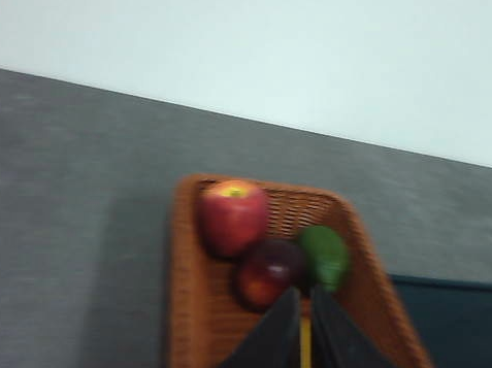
> After applying np.flipud to the image, which would appear higher, the dark red fruit @ (269, 272) or the red apple @ (233, 214)?
The dark red fruit
> If the picture were mirrored top-to-bottom, would the dark red fruit @ (269, 272) then sit nearer the bottom edge than the red apple @ (233, 214)?
No
> In a vertically flipped version of this photo, is the green fruit @ (326, 255) on the left or right?
Right
> If the camera turned toward the green fruit @ (326, 255) and badly overshot, from which edge of the view would the green fruit @ (326, 255) leave, left or right?
Left
